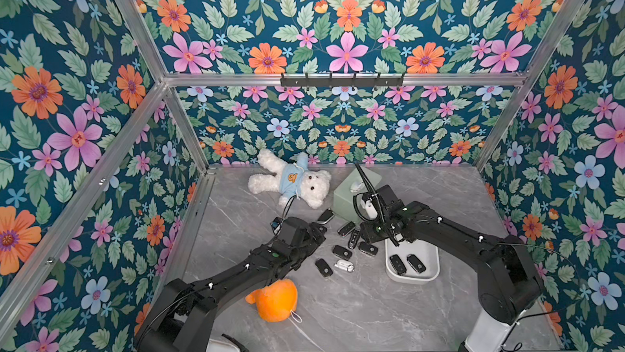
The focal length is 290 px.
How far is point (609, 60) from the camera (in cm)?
69.3
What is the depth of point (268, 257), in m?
0.642
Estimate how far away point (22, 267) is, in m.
0.525
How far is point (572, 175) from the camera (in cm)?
79.3
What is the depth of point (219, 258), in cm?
96.6
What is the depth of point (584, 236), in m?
0.770
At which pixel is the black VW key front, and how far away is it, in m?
(325, 271), 0.919 m
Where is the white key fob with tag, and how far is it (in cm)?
(349, 266), 93.1 cm
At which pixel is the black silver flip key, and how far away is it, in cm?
(328, 215), 105.0 cm
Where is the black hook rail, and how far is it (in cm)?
(355, 82), 93.2 cm
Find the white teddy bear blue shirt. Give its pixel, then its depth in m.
(296, 181), 1.065 m
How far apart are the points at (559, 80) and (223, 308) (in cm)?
106.7
